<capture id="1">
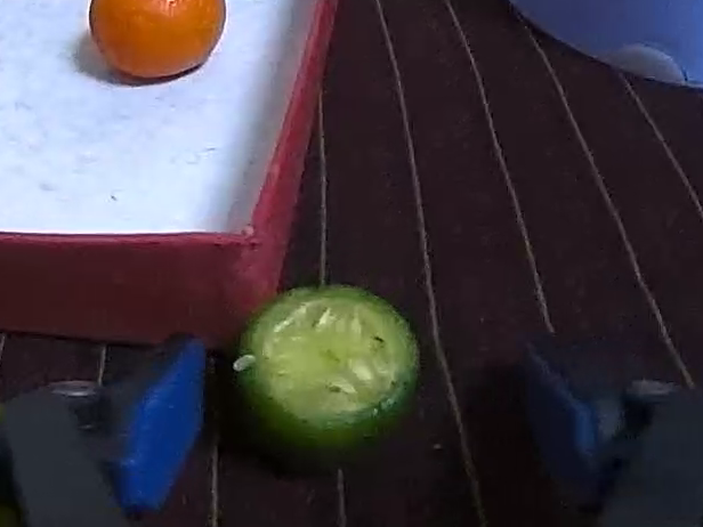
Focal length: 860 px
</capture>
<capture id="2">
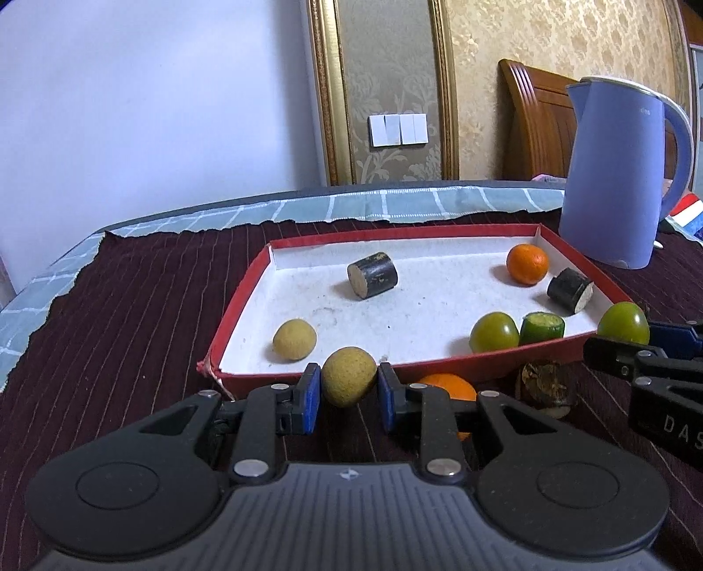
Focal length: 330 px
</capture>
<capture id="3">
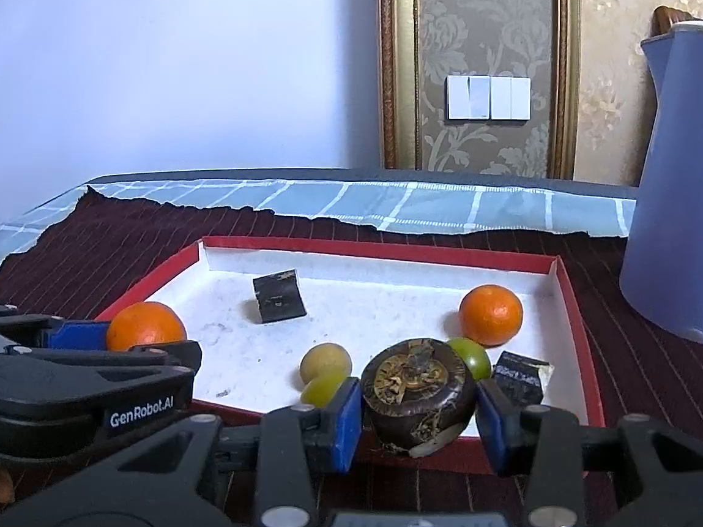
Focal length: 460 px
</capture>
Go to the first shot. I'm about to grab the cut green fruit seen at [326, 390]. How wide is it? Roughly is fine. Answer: 3 cm, roughly.
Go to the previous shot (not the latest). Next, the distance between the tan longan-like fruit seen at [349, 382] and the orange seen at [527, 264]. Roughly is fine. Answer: The distance is about 22 cm.
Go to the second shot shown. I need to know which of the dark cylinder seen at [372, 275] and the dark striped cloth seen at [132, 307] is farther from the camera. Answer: Farther: the dark striped cloth
